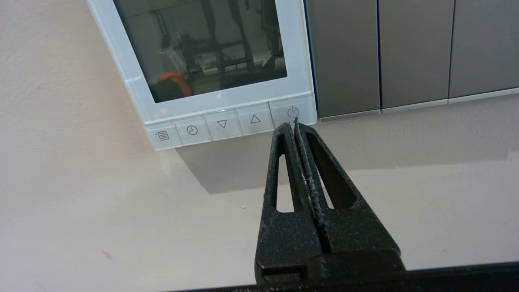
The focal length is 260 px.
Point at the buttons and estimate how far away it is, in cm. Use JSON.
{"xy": [231, 123], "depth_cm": 12.4}
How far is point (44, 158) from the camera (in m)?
0.159
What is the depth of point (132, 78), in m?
0.116
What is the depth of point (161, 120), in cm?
12.5
